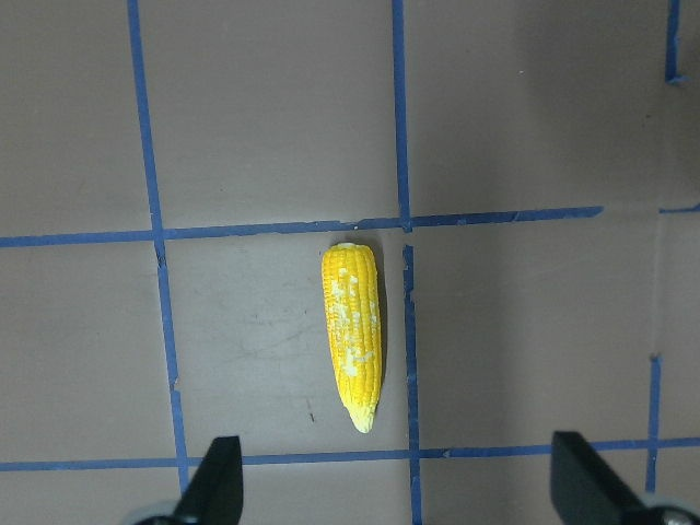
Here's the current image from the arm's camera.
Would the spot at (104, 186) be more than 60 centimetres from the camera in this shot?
no
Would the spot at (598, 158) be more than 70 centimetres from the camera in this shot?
no
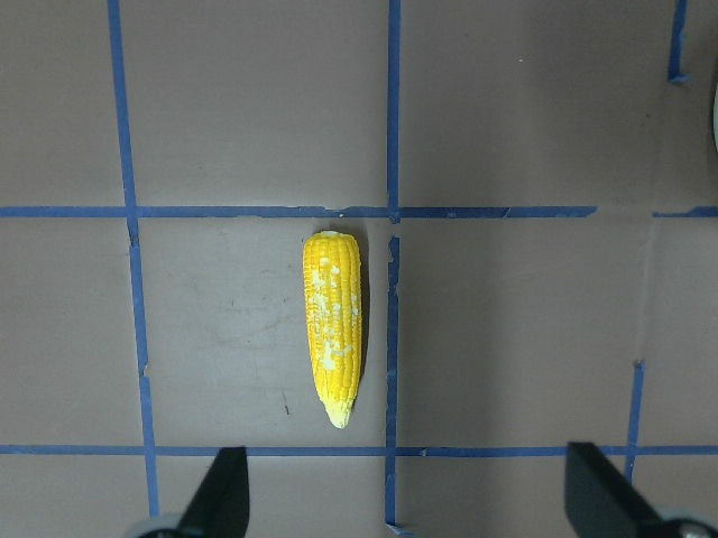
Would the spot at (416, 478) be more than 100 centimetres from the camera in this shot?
no
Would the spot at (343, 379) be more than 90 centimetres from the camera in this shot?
no
